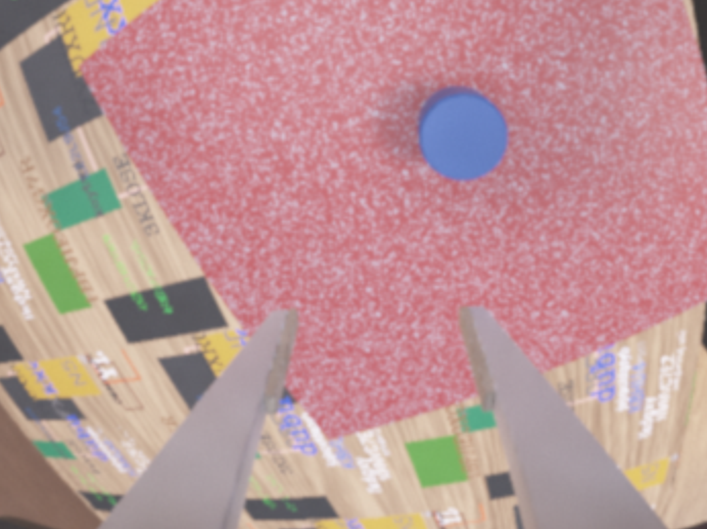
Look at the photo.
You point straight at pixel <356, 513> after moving 15 mm left and 385 mm down.
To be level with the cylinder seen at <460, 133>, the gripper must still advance 143 mm.
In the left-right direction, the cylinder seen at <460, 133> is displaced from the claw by 45 mm right.
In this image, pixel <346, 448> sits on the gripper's left.
